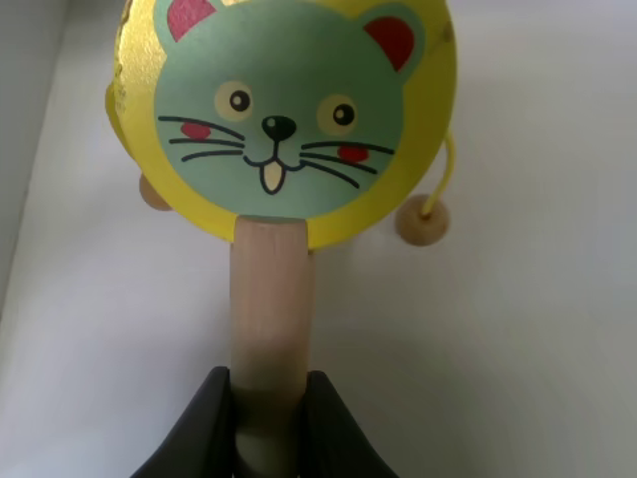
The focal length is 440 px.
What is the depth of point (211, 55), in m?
0.072
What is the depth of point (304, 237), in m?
0.081
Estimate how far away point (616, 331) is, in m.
0.109
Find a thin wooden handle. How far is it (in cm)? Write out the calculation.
Position in the image: (271, 287)
Edge pixels: (232, 347), (308, 347)
Size in pixels = 308 − 232 = 76 px
True size ≈ 1.5 cm
Distance = focal length × true size ÷ size in pixels = 440 × 1.5 ÷ 76 = 8.7 cm
